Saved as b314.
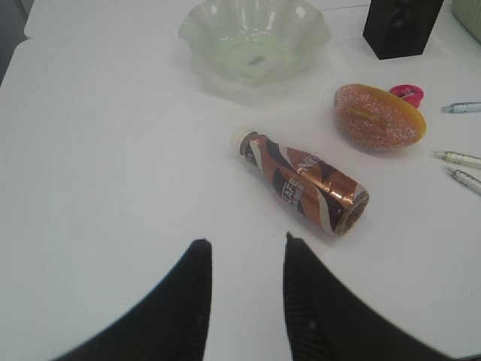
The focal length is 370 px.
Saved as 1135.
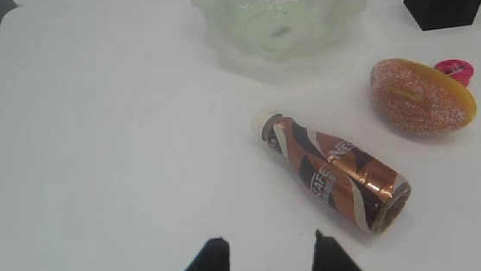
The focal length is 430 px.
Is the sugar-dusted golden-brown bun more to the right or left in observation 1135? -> Right
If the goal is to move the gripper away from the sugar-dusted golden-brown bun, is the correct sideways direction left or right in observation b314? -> Left
